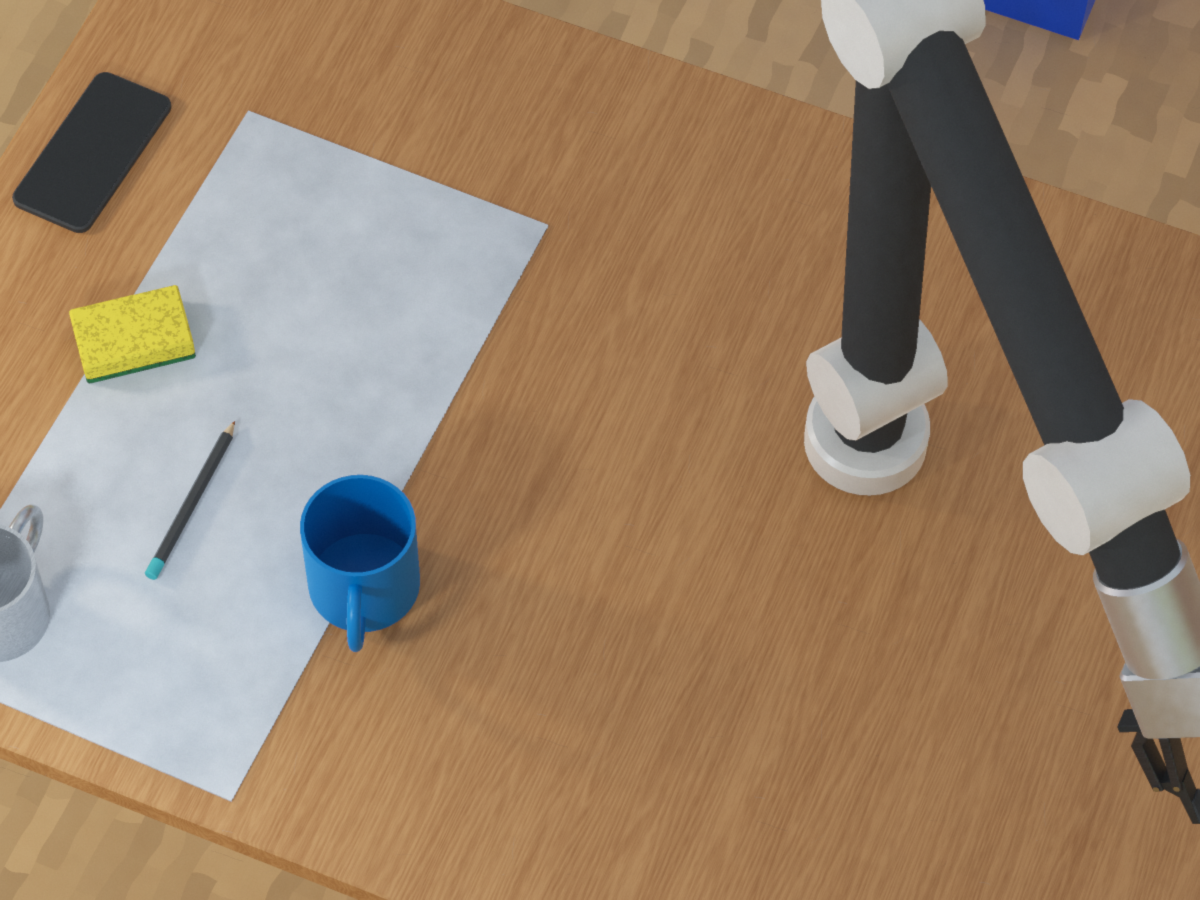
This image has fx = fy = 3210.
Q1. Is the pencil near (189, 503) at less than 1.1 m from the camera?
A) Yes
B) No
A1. B) No

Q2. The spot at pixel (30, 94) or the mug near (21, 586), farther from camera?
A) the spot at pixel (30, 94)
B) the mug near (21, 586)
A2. A) the spot at pixel (30, 94)

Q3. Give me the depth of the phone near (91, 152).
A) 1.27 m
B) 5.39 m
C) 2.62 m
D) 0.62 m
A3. C) 2.62 m

